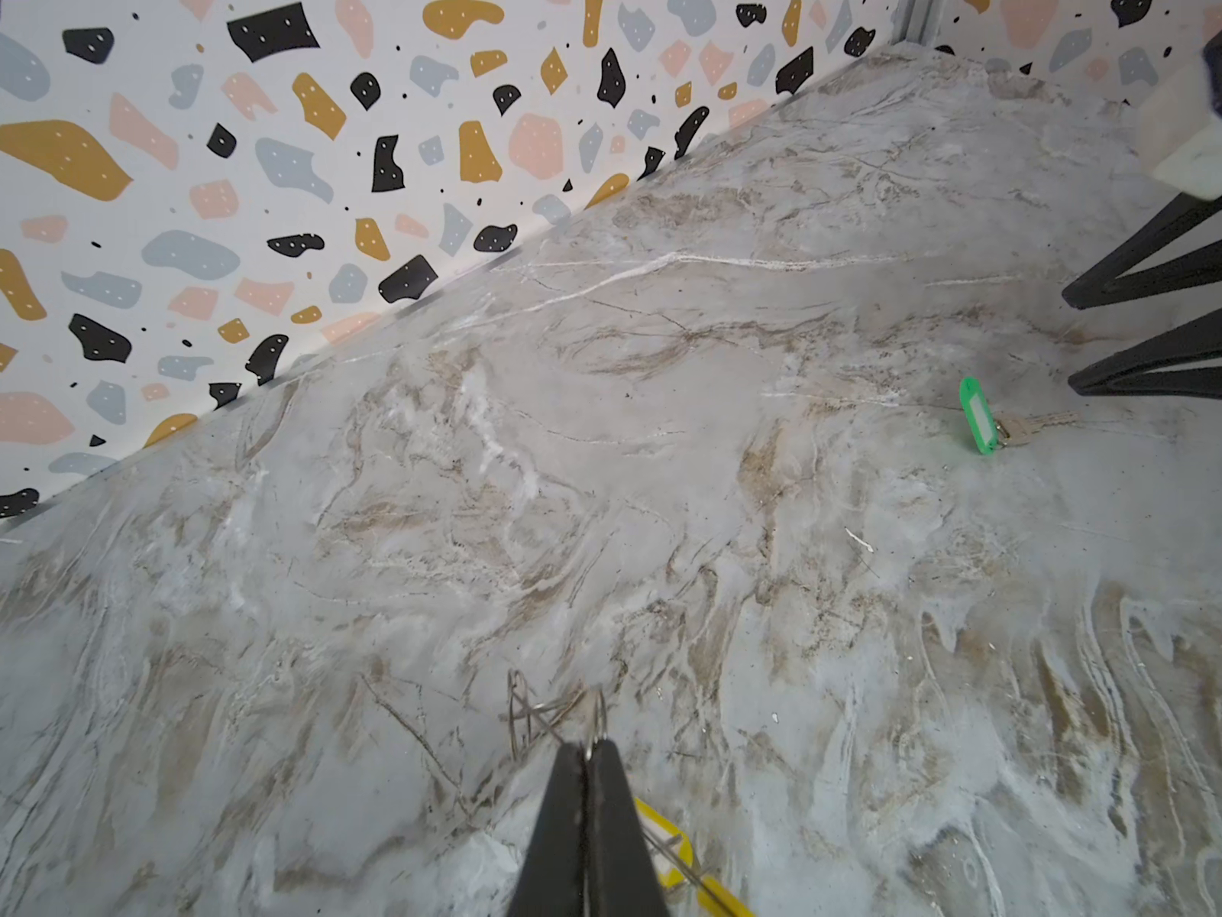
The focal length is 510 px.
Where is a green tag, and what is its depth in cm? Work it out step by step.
Location: (970, 393)
Endpoints: (964, 377), (992, 451)
Size in pixels = √((992 − 964)² + (451 − 377)²) = 79 px
True size ≈ 4.7 cm
Depth = focal length × true size ÷ size in pixels = 510 × 4.7 ÷ 79 = 30.3 cm
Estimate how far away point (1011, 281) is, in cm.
38.3
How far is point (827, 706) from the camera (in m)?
0.262
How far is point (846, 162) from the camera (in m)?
0.495
